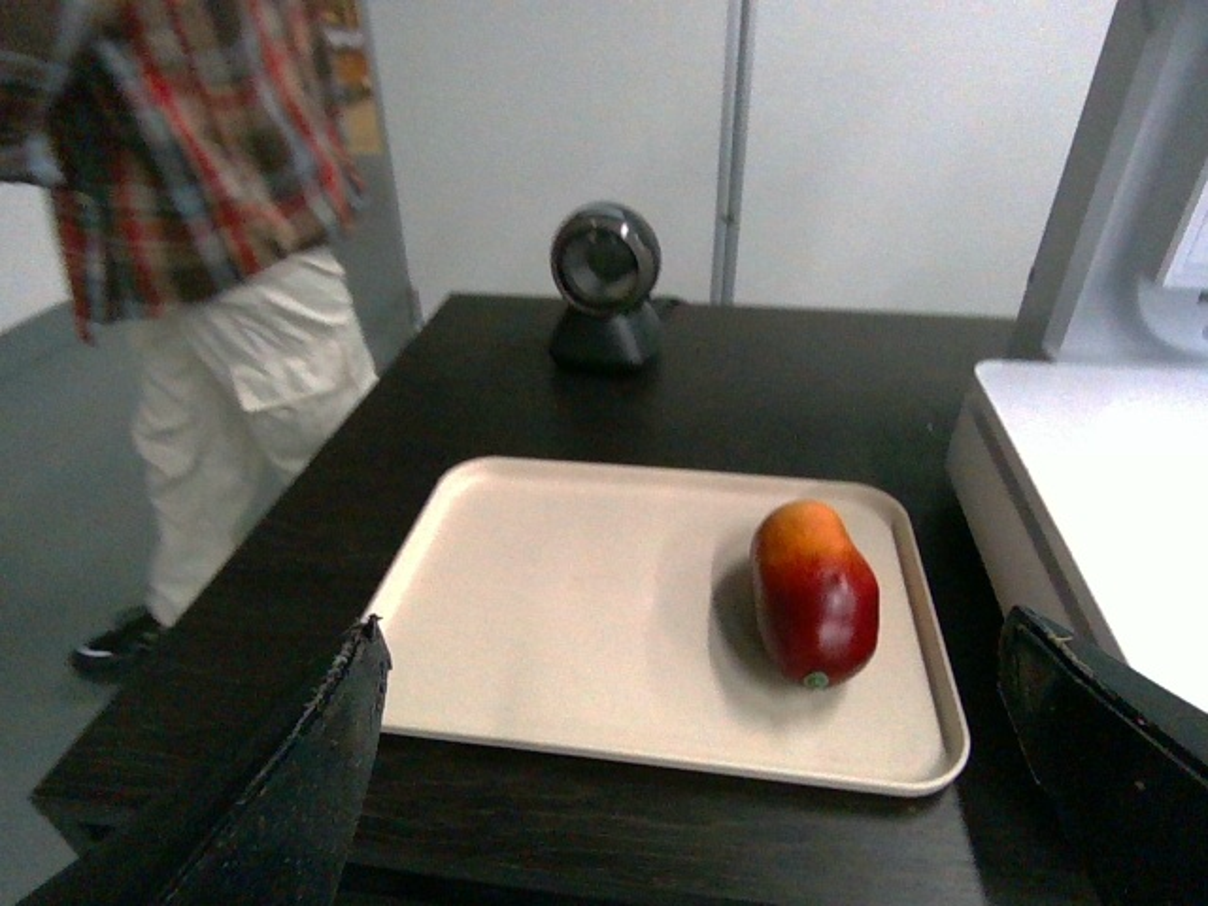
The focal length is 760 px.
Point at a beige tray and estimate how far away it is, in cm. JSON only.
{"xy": [563, 603], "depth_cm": 43.0}
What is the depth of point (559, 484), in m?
0.523
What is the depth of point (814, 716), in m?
0.363
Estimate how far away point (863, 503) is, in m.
0.492
